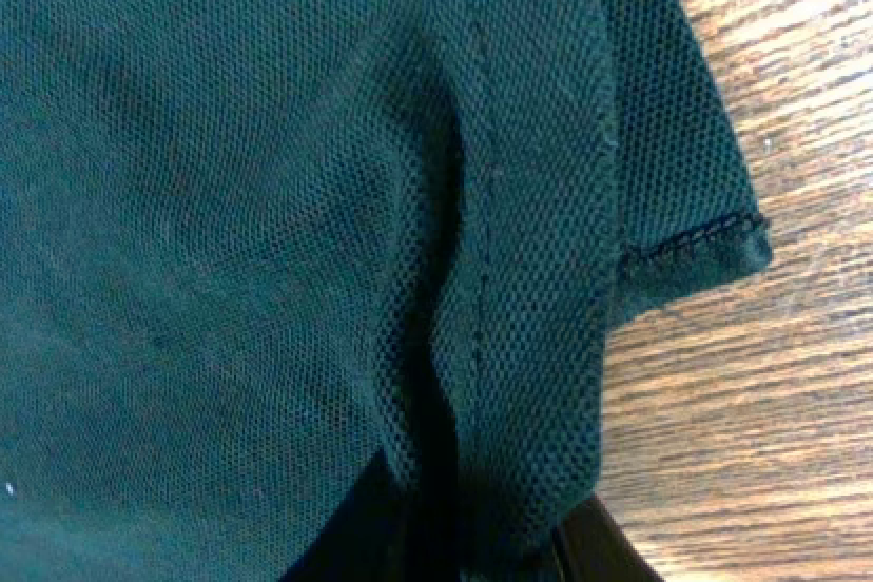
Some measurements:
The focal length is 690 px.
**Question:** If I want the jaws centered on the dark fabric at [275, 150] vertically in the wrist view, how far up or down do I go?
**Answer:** 0.040 metres up.

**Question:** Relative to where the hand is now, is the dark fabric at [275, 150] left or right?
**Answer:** Left.

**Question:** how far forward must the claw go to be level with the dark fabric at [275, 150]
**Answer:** Approx. 0.012 metres.

